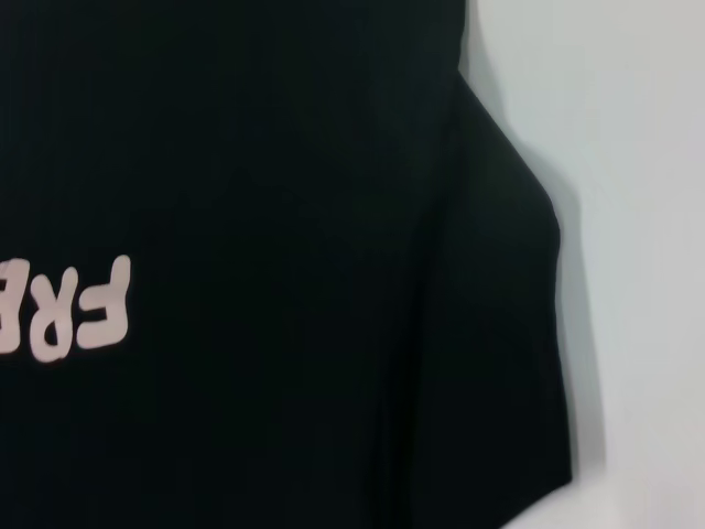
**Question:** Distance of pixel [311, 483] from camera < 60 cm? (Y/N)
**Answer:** Y.

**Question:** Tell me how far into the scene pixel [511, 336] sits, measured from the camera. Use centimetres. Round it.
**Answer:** Approximately 26 cm.

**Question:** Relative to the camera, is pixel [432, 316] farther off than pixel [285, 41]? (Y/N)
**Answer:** N.

